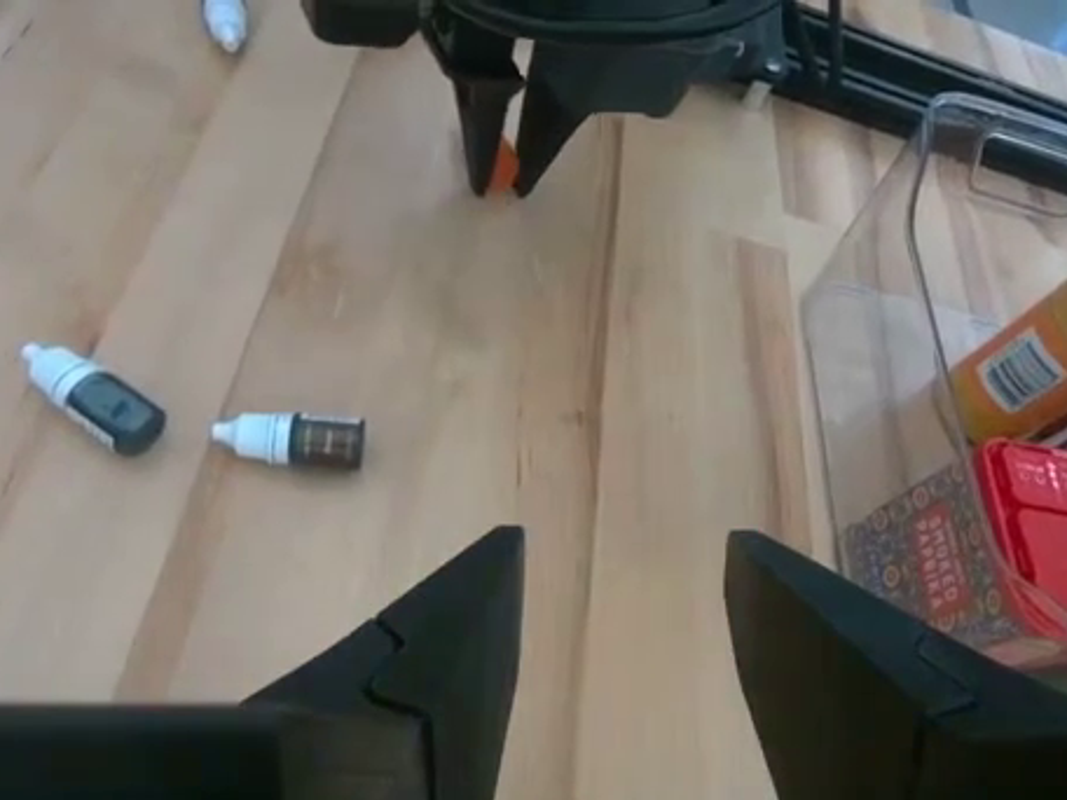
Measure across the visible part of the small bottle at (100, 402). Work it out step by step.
True size ≈ 5.2 cm
Opposite edges: (26, 347), (154, 442)
Size in the image = sqrt((154 - 26)^2 + (442 - 347)^2) = 159 px
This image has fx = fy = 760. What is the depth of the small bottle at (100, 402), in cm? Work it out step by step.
Depth = focal length * true size / size in the image = 760 * 5.2 / 159 = 24.9 cm
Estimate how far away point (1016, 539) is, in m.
0.229
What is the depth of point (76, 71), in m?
0.315
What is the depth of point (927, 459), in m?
0.269
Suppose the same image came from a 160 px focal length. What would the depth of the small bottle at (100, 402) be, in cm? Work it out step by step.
Depth = focal length * true size / size in the image = 160 * 5.2 / 159 = 5.2 cm
